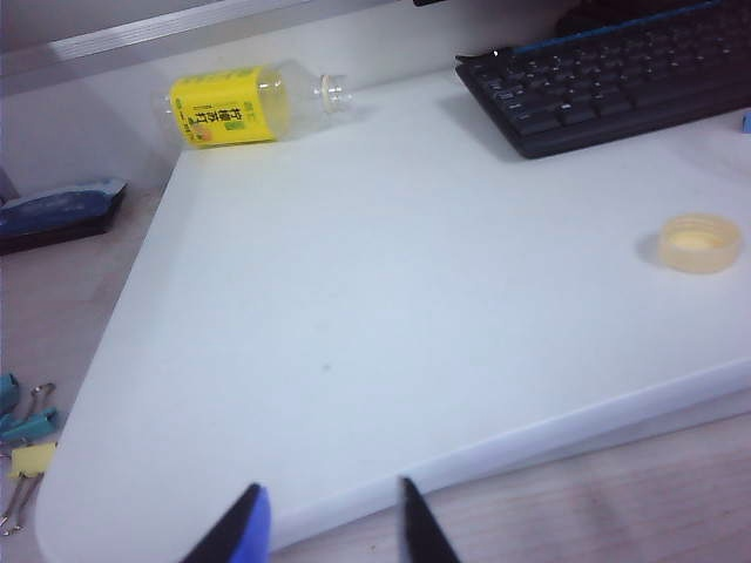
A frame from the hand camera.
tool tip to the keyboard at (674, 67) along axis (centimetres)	34.0
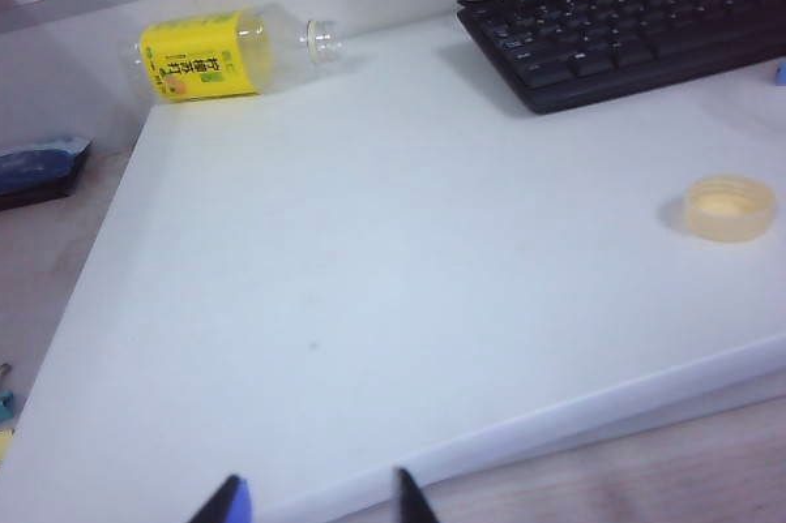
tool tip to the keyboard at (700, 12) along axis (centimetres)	34.1
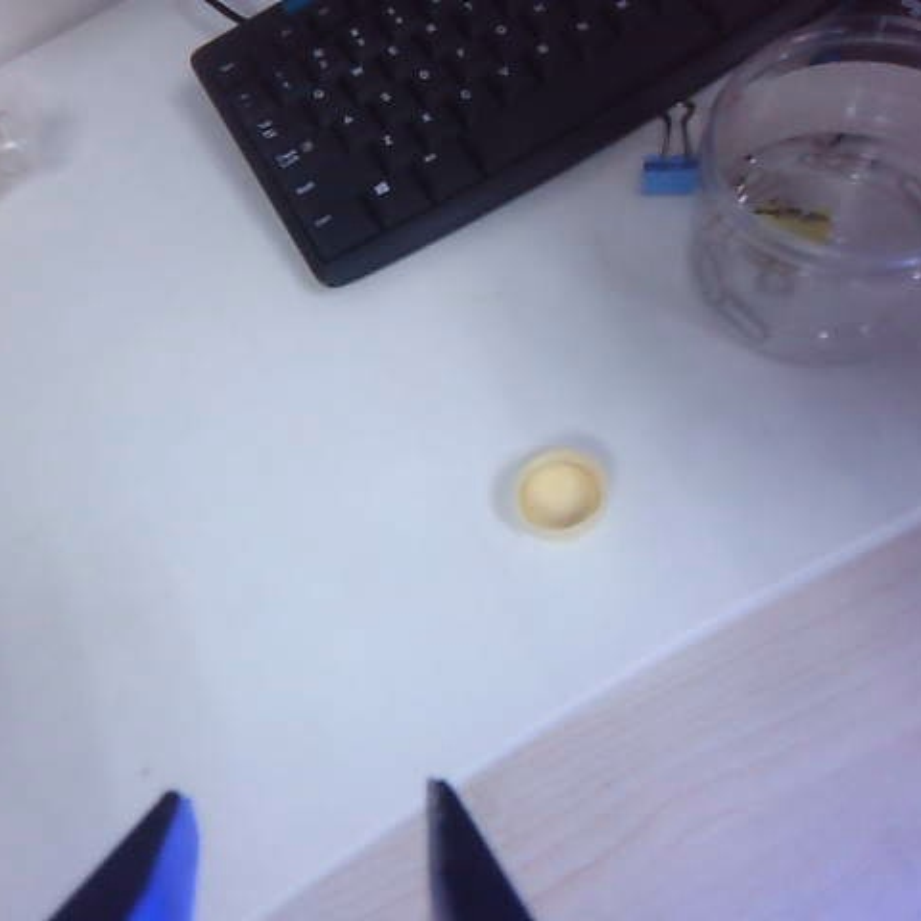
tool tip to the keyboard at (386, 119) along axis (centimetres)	33.8
